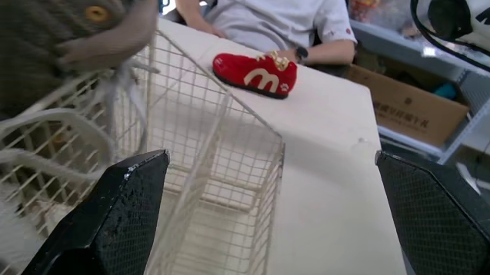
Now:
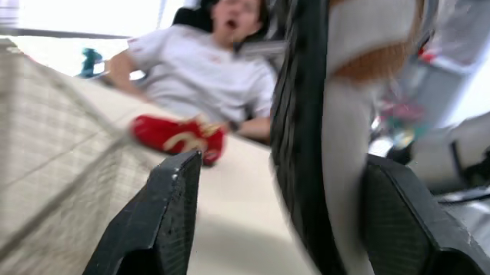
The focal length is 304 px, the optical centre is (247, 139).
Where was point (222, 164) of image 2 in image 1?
[295, 95]
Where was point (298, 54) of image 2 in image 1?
moved
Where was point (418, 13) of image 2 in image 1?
moved
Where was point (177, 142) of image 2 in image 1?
[254, 77]
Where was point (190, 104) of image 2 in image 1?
[258, 32]
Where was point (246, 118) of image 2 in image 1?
[314, 43]
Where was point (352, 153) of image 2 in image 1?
moved
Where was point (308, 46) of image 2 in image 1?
moved
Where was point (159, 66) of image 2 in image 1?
out of view
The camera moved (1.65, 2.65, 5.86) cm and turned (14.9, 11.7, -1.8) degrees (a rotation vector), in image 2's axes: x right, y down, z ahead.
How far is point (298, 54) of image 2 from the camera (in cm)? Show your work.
Match in image 1: it moved, so can't triangulate
Estimated depth ≈ 8.0 cm
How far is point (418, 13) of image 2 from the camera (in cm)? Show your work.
Match in image 1: it moved, so can't triangulate
Estimated depth ≈ 7.8 cm
